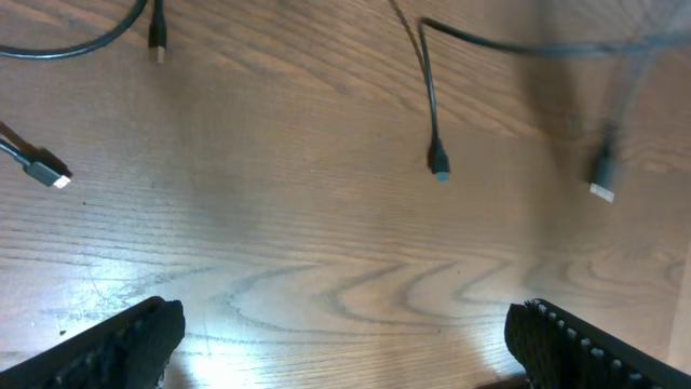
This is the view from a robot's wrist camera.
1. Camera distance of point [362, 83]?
37.8 centimeters.
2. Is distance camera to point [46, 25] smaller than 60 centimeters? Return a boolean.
True
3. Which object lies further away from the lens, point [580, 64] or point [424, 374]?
Point [580, 64].
